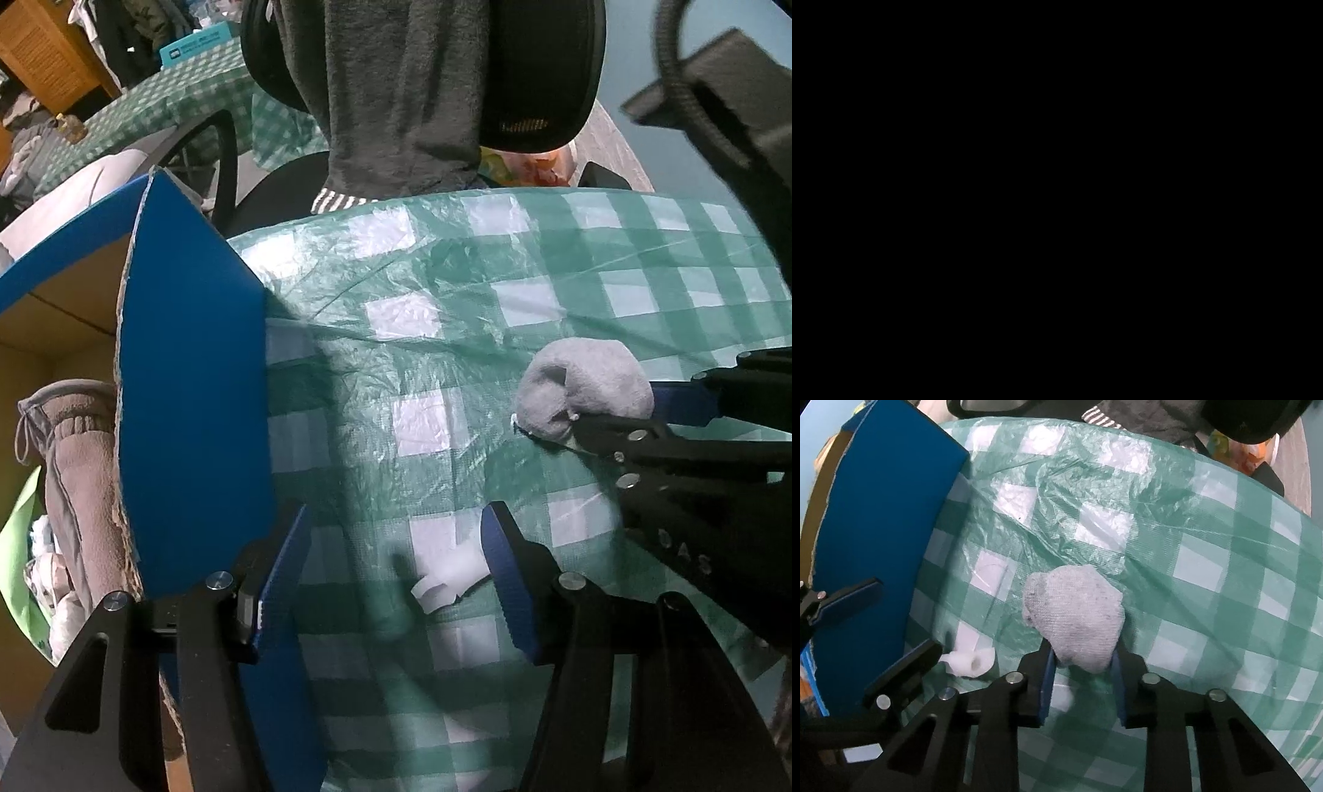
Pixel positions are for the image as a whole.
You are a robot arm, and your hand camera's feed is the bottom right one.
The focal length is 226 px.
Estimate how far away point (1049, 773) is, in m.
0.138
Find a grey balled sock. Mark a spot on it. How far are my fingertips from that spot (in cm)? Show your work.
Where the fingertips would meet: at (1084, 642), depth ≈ 12.9 cm
Grey balled sock: at (1077, 614), depth ≈ 10.6 cm
Forward = object depth - fingertip depth = 10.6 - 12.9 = -2.3 cm
Right of the fingertips ≈ -0.3 cm
Down from the fingertips ≈ -2.0 cm
Total distance = sqrt(forward^2 + right^2 + down^2) = sqrt((-2.3)^2 + (-0.3)^2 + (-2.0)^2) = 3.1 cm
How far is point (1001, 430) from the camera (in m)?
0.163
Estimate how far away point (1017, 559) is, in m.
0.152
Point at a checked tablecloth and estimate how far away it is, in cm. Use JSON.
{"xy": [1219, 570], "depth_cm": 12.8}
